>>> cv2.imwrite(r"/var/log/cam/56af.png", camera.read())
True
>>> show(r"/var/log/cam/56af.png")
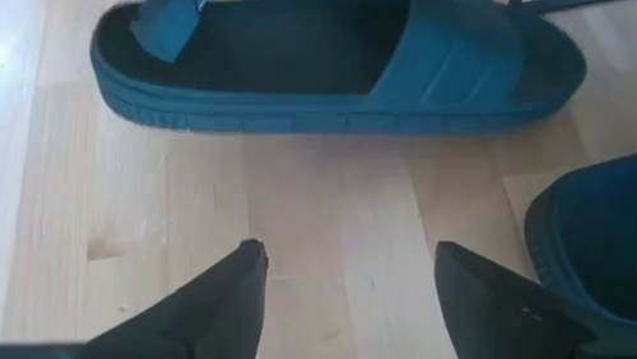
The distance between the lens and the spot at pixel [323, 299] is 21 cm.
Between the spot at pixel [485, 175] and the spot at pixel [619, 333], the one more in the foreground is the spot at pixel [619, 333].
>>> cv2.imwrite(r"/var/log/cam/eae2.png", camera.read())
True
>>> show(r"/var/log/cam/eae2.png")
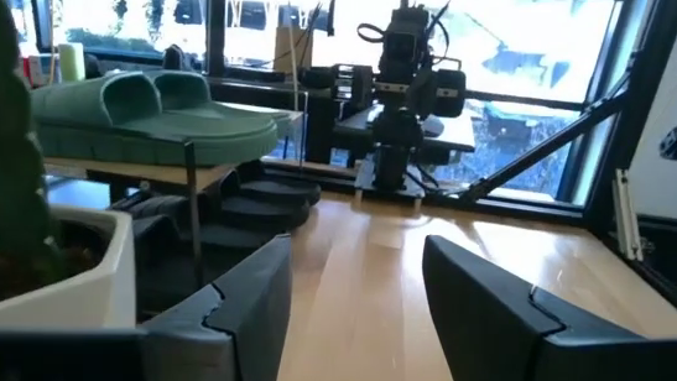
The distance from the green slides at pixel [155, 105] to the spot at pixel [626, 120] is 68 cm.
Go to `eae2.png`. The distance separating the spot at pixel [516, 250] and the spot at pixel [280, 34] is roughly 89 cm.
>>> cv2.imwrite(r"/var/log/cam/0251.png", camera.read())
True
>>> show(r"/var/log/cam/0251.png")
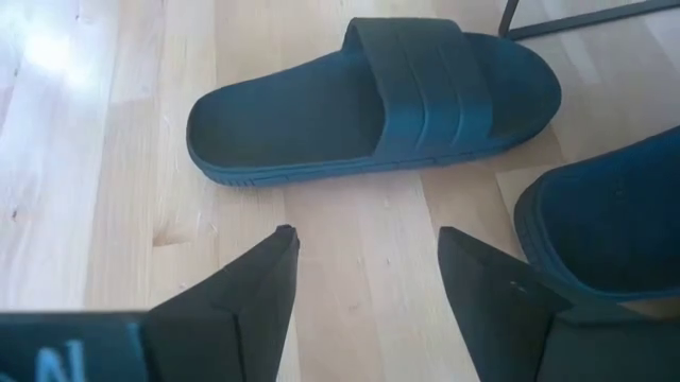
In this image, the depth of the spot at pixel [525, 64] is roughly 22 cm.
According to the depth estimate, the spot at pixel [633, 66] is 24 cm from the camera.
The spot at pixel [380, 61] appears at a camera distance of 20 cm.
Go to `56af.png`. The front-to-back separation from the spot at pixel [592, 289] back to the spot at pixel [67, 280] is 5 cm.
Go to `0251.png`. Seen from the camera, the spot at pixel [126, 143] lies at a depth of 27 cm.
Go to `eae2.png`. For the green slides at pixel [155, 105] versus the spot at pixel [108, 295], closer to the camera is the spot at pixel [108, 295].
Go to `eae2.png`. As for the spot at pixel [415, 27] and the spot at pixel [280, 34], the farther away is the spot at pixel [280, 34].
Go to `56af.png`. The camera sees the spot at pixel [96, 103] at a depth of 28 cm.
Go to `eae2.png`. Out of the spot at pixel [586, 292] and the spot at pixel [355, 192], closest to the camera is the spot at pixel [586, 292].
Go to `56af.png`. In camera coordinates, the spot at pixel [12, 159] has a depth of 27 cm.
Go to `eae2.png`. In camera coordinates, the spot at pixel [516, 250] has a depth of 60 cm.
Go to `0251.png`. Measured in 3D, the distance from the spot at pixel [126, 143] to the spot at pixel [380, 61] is 21 cm.
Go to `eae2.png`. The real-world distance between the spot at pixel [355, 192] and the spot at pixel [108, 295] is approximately 57 cm.
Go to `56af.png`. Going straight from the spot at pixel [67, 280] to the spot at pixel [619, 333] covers 25 cm.
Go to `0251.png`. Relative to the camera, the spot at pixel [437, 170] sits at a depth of 23 cm.
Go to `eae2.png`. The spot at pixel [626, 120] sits 64 cm from the camera.
